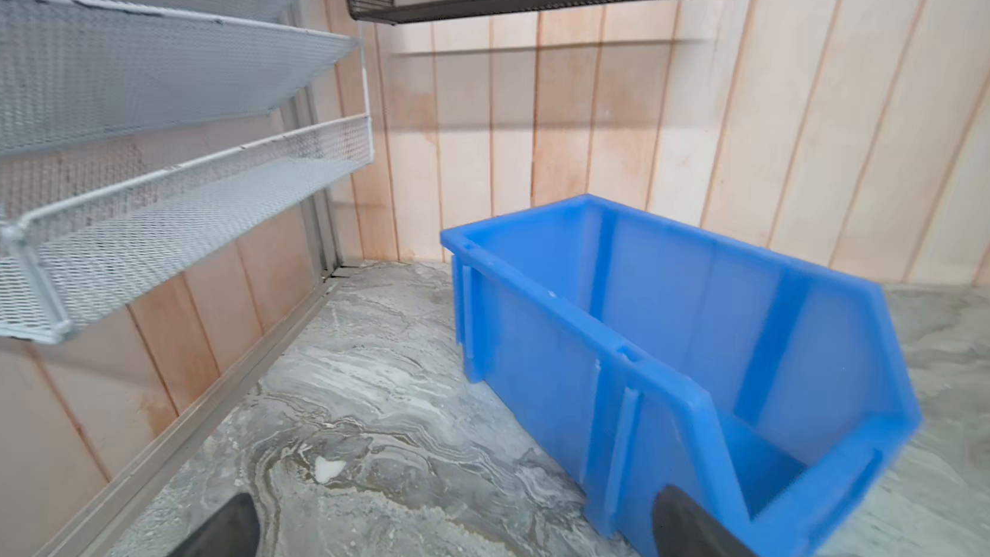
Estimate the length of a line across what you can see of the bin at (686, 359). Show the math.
Real size ≈ 18.6 cm
Edge pixels: (618, 530), (710, 233)
Size in the image = sqrt((710 - 618)^2 + (530 - 233)^2) = 311 px
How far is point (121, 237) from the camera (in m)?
0.177
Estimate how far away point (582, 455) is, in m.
0.207
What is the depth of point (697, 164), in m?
0.456
